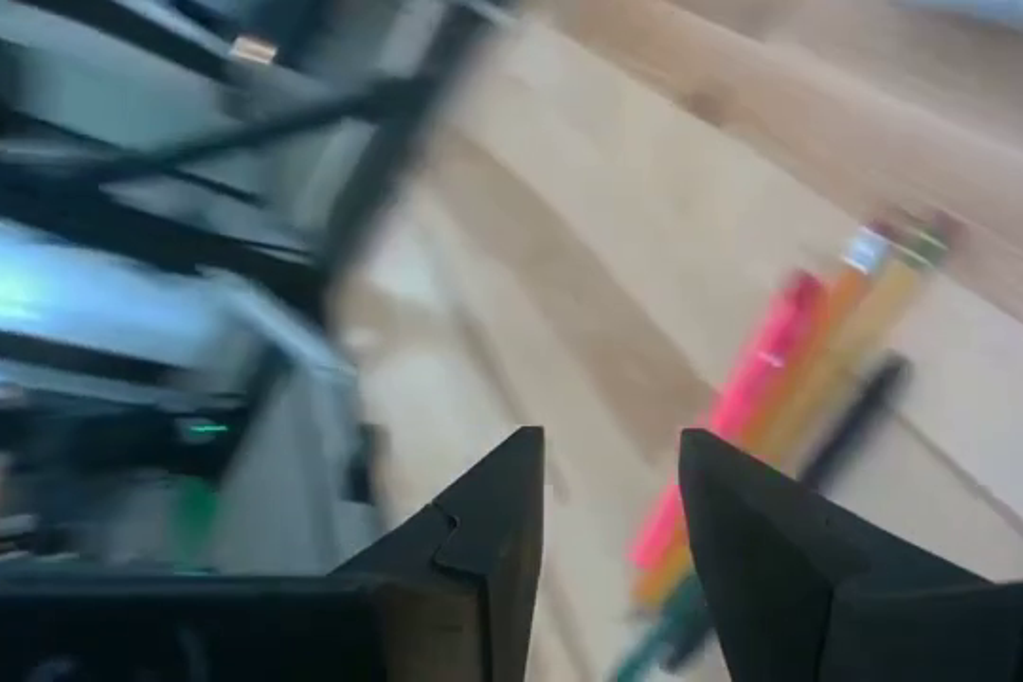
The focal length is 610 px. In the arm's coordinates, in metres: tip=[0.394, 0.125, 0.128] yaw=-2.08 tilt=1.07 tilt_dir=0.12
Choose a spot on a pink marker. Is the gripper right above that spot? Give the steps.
Pink marker: pixel (787, 323)
Going straight down, the gripper lands at: (904, 528)
Error right in the picture ~ -0.021 m
Error up in the picture ~ 0.077 m
Picture right, in the arm's axes = (cos(yaw), sin(yaw)) = (cos(-2.08), sin(-2.08)) = (-0.487, -0.873)
Picture up, in the arm's axes = (-sin(yaw), cos(yaw)) = (0.873, -0.487)
Move = error right * picture right + error up * picture up = -0.021 * (-0.487, -0.873) + 0.077 * (0.873, -0.487) = (0.077, -0.019) m
New position = tip + move = (0.394, 0.125) + (0.077, -0.019) = (0.471, 0.106) m
Distance to move = sqrt(0.077**2 + (-0.019)**2) = 0.079 m
Lined up (within 0.02 m)? 0.079 >= 0.02, so no
